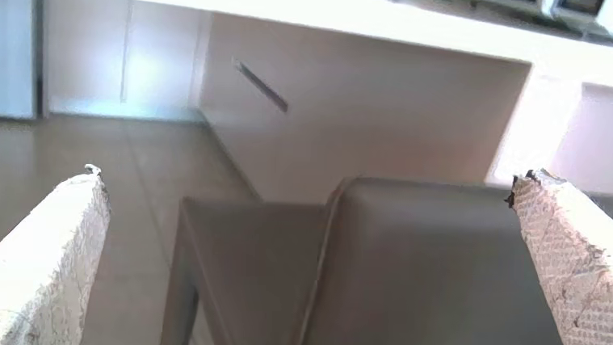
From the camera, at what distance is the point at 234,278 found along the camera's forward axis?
21.54 inches

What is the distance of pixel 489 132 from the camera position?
0.901 metres

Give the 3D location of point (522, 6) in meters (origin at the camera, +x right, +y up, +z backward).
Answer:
(0.415, 0.319, -1.070)

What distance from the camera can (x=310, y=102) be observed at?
149.3 centimetres

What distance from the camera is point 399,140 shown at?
3.681 feet

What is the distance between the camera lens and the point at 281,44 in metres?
1.678

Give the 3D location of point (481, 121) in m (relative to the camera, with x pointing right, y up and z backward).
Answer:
(0.295, 0.084, -0.918)

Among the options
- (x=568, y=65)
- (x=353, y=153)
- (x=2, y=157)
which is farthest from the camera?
(x=2, y=157)

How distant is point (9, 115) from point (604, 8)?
6.990 feet

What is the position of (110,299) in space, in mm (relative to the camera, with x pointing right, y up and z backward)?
(-500, -323, -1277)

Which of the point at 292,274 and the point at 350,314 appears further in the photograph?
the point at 292,274

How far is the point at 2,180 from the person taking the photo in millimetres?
1675

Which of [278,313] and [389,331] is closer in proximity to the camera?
[389,331]

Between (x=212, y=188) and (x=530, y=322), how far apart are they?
5.698 ft

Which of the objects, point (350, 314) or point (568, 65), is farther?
point (568, 65)

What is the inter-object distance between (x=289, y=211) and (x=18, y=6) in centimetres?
178.7

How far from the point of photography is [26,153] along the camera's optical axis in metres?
1.902

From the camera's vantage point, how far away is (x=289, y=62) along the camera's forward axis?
5.331 ft

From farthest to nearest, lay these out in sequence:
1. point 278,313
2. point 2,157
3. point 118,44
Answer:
point 118,44, point 2,157, point 278,313

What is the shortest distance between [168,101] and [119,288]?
4.259ft

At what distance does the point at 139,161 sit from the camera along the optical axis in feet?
6.797

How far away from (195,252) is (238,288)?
3.16 inches

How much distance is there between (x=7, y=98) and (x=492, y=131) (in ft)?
6.500
